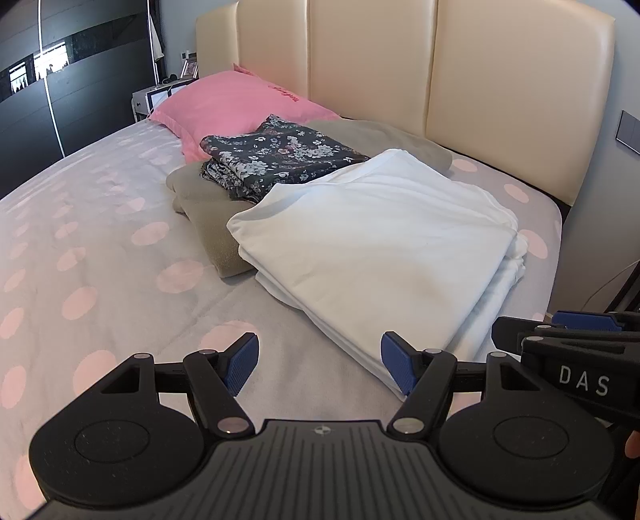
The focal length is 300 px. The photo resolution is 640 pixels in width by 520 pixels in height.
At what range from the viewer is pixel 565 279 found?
75.5cm

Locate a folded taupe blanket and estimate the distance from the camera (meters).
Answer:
(216, 236), 0.346 meters

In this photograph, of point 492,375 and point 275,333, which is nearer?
point 492,375

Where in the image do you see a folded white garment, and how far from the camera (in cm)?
(380,248), 29.8 cm

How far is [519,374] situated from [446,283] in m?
0.215

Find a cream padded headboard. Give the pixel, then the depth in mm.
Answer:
(400,80), 759 mm

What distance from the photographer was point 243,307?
0.328 metres

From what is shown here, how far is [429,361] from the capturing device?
0.101 m

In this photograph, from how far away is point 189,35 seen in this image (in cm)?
140.5

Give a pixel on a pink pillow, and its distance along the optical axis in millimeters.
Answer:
(236, 104), 748 millimeters

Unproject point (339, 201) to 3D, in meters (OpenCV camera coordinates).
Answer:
(0.020, -0.077, 0.338)

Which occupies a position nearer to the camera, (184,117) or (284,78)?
(184,117)

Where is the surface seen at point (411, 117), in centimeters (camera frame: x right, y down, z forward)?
(27.6, -46.7, 81.5)

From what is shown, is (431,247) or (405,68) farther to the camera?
(405,68)

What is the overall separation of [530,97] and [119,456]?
0.899 metres

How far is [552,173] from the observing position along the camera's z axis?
0.599 meters

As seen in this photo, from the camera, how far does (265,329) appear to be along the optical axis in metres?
0.305

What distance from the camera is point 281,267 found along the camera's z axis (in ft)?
0.947

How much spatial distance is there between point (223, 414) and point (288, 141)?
0.538m

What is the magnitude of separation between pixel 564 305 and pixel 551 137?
59.4cm

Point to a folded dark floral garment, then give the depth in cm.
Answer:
[276, 156], 46.5 cm

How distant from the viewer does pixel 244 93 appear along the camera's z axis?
792 mm
